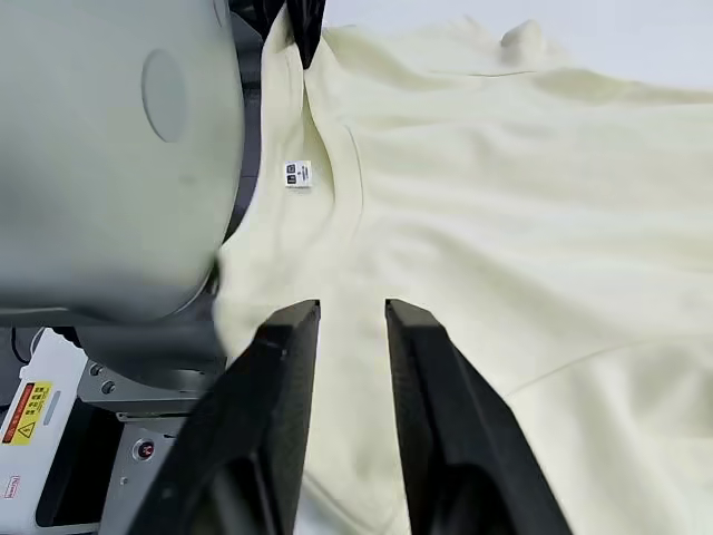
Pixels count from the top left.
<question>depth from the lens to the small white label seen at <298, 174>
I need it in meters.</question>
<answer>roughly 0.207 meters</answer>
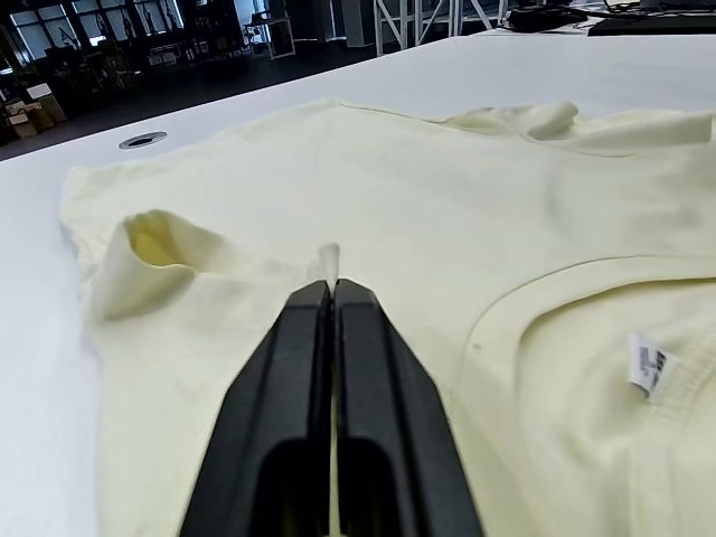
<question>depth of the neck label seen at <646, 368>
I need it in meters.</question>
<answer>roughly 0.111 meters</answer>
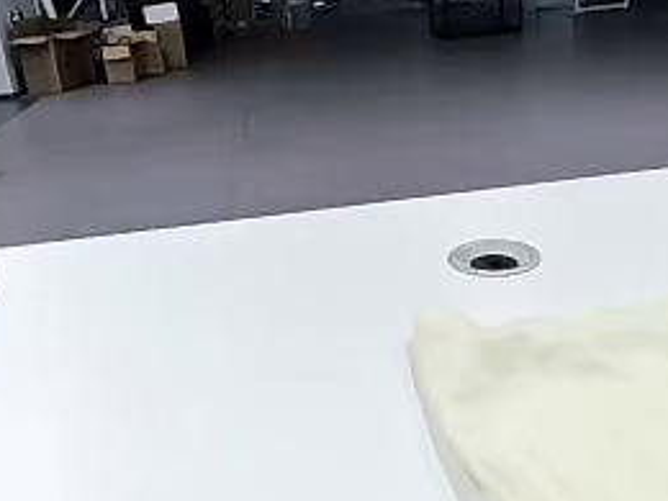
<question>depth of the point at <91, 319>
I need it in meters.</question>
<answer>roughly 0.487 meters</answer>
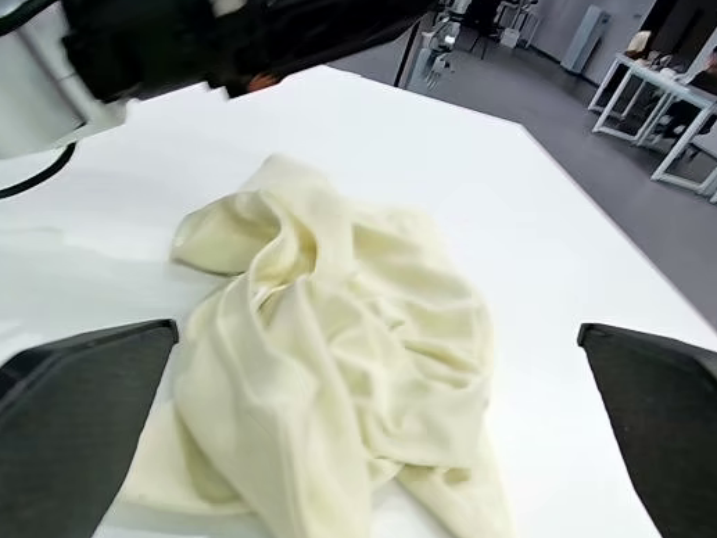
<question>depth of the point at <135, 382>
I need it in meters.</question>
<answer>roughly 0.084 meters</answer>
